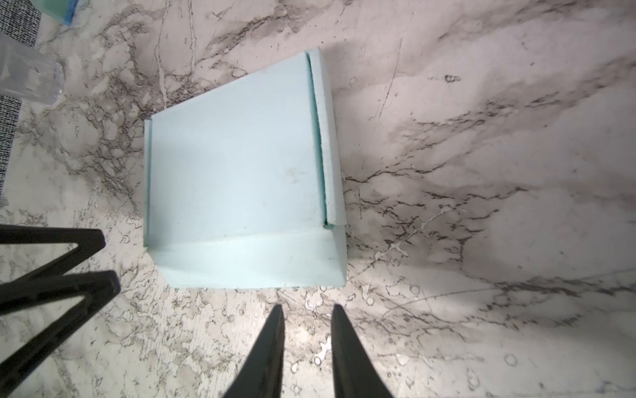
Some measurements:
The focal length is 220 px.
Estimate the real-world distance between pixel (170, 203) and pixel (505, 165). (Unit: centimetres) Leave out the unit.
22
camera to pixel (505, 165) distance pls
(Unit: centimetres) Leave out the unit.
13
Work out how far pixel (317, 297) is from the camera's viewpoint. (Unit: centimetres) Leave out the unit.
16
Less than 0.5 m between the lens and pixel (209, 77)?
yes
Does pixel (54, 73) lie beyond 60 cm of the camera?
no
